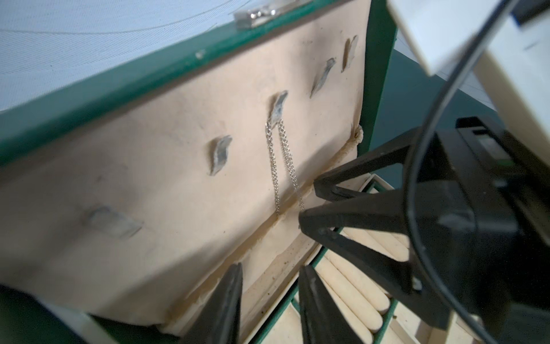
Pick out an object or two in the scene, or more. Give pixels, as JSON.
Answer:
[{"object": "silver jewelry chain", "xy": [275, 166]}]

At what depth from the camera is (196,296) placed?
111mm

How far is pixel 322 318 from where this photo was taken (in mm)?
62

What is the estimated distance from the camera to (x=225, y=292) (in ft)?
0.244

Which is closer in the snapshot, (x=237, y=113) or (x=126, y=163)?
(x=126, y=163)

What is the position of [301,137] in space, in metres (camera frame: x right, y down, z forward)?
(0.019, -0.018, 0.128)

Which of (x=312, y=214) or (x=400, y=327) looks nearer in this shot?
(x=312, y=214)

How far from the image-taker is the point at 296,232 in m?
0.170

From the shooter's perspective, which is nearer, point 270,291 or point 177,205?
point 177,205

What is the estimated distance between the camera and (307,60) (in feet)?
0.343

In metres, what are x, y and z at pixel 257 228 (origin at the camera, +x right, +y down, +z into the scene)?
(-0.010, 0.042, 0.138)

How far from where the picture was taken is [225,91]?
0.256 ft

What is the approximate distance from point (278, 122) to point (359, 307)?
6.02 inches

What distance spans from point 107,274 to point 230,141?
67 millimetres

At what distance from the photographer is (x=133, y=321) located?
88mm

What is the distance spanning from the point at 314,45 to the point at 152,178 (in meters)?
0.100

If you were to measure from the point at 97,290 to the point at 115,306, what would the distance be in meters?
0.013

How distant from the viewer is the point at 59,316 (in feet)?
0.211
